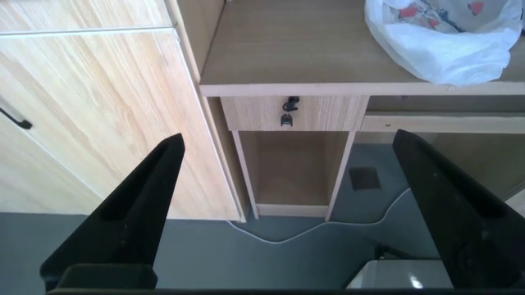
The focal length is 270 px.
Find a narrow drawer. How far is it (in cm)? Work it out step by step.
Position in the image: (325, 113)
Endpoints: (225, 113), (363, 113)
Span in pixels = 363 - 225 = 138 px
Actual span ≈ 29.5 cm
Distance from the camera = focal length · actual span / span in pixels = 270 · 29.5 / 138 = 57.7 cm
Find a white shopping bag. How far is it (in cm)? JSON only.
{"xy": [449, 38], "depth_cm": 45.3}
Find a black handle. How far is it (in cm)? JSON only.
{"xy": [25, 124], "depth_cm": 58.3}
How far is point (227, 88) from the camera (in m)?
0.512
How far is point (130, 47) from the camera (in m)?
0.432
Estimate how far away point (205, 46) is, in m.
0.531
